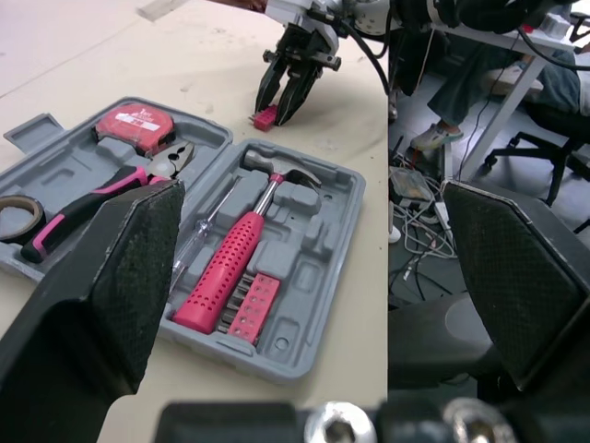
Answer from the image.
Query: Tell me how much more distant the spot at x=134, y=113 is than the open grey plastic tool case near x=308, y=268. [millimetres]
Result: 80 millimeters.
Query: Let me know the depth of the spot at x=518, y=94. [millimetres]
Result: 1199 millimeters.
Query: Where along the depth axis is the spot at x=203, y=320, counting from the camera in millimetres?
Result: 200 millimeters.
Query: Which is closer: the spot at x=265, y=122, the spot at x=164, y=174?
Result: The spot at x=164, y=174.
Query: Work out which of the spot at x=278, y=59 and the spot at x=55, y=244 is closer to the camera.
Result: The spot at x=55, y=244.
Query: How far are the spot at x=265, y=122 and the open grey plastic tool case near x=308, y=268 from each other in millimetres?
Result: 199 millimeters.
